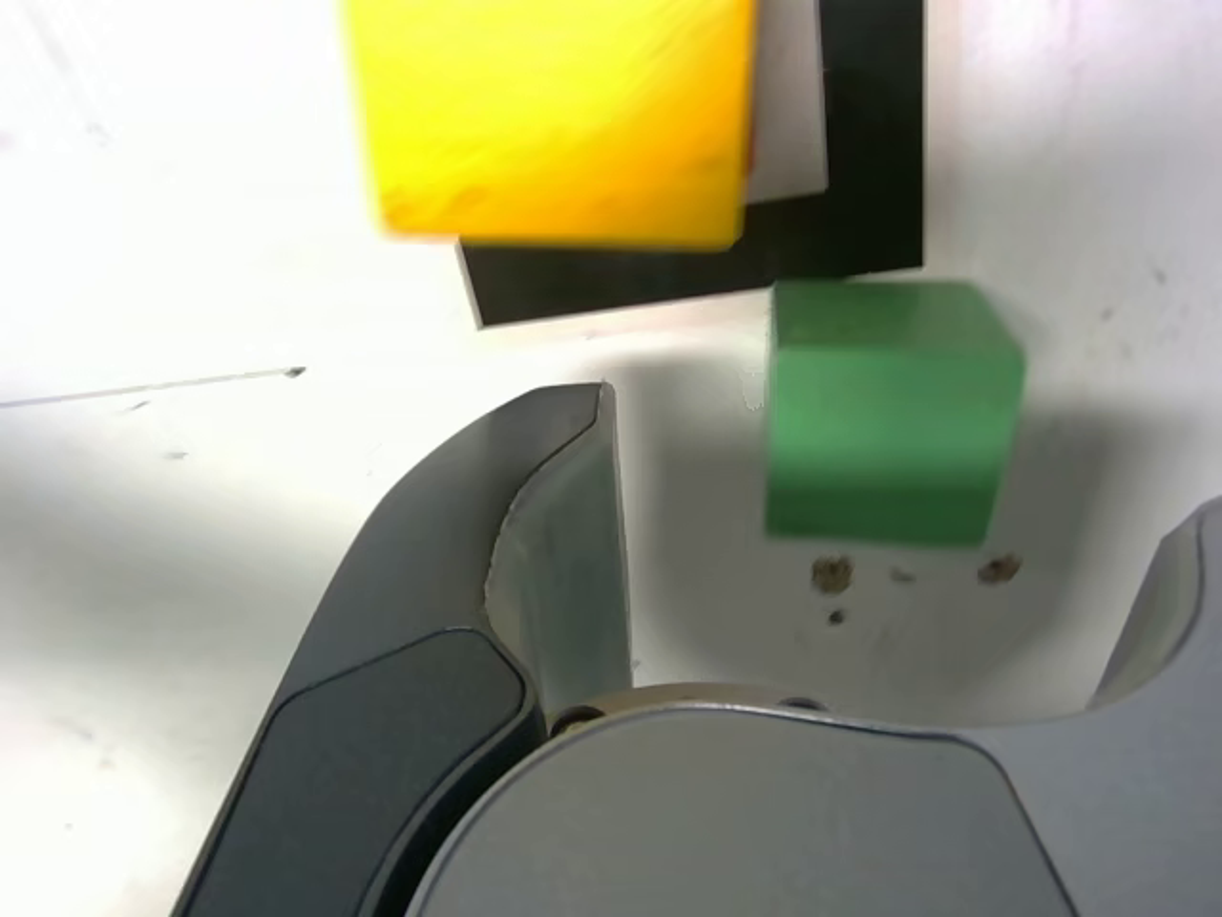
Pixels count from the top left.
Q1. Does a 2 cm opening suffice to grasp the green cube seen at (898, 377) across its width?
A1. no

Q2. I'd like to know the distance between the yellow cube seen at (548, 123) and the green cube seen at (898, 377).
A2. 71 mm

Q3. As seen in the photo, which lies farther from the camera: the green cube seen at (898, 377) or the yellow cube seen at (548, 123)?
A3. the green cube

